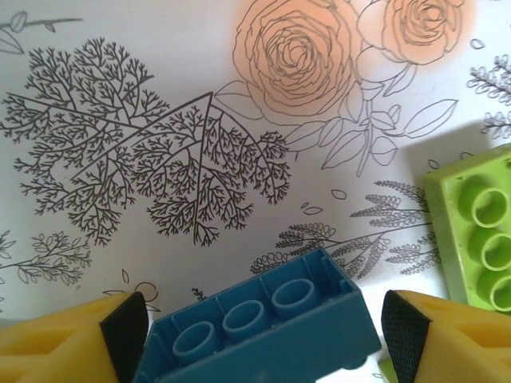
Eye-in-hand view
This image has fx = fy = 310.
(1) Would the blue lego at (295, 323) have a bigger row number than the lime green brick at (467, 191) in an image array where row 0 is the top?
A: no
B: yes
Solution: B
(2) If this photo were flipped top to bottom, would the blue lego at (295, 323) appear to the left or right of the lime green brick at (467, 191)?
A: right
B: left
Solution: B
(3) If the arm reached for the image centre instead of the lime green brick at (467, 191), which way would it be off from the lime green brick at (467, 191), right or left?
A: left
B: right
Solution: A
